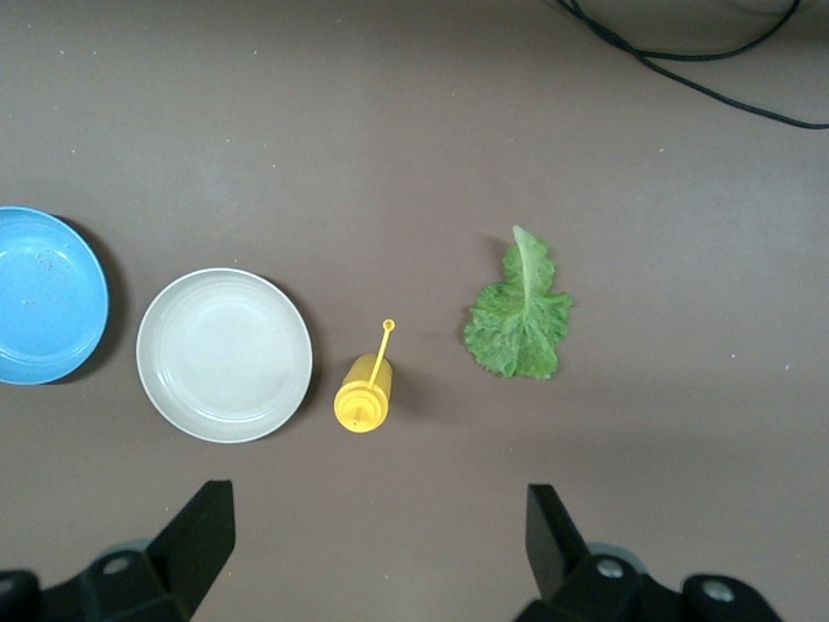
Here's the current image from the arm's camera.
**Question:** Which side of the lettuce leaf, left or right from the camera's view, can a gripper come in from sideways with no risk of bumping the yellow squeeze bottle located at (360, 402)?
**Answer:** right

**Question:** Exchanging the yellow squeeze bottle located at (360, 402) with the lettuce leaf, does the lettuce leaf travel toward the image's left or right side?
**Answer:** left

